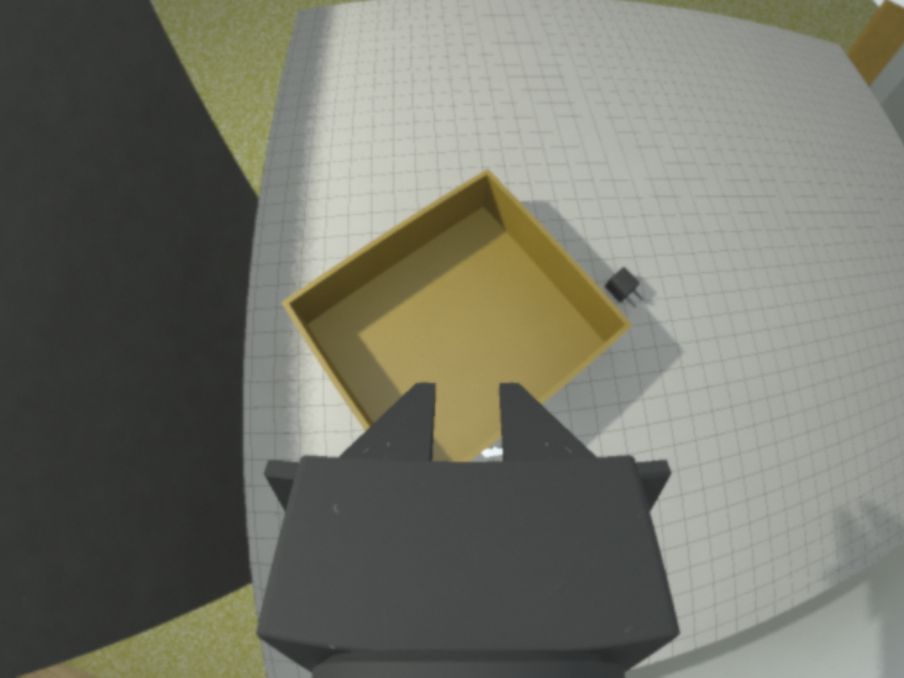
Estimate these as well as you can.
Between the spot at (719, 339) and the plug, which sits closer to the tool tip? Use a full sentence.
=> Of the spot at (719, 339) and the plug, the manipulator's fingertips sit nearer to the plug.
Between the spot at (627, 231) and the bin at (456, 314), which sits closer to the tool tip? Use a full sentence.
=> Of the spot at (627, 231) and the bin, the manipulator's fingertips sit nearer to the bin.
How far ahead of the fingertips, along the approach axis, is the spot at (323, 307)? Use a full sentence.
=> Counting only the direction the gripper points, the spot at (323, 307) is ahead of the jaw tips by 0.271 metres.
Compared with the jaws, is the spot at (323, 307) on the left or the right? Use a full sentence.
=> To reach the spot at (323, 307), the hand has to go left.
